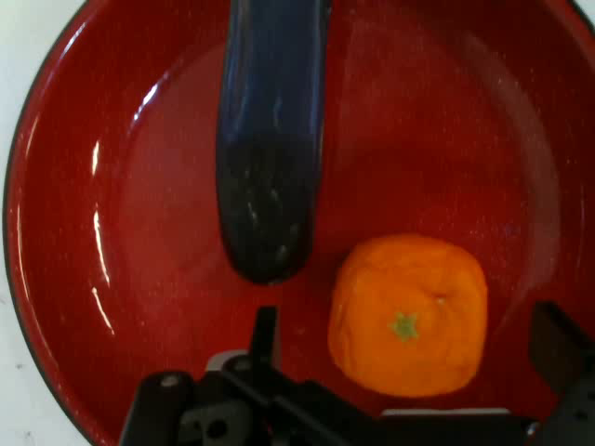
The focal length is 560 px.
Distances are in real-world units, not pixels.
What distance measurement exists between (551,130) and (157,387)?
0.179 metres

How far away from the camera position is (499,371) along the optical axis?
22.5 cm

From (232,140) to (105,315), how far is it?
10.6 centimetres

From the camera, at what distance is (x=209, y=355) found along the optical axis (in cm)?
24.7

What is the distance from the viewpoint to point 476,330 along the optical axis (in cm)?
18.8

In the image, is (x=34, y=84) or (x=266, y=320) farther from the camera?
(x=34, y=84)

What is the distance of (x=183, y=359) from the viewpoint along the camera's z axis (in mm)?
248

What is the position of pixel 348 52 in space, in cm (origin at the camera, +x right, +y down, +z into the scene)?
(2.2, -7.4, 24.5)

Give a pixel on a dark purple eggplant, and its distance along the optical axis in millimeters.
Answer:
(270, 139), 195 millimeters

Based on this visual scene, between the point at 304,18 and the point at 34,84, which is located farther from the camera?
the point at 34,84

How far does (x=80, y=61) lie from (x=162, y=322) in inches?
4.57

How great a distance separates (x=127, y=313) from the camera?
251 mm

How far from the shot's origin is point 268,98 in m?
0.195

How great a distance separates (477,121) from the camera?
0.235 meters

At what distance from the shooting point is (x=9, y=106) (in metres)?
0.270

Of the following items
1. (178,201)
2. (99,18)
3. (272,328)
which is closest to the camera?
(272,328)

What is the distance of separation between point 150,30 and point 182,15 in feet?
0.050

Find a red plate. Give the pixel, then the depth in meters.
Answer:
(85, 233), 0.251 meters

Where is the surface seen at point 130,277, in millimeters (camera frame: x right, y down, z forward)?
(-75, 25, 253)
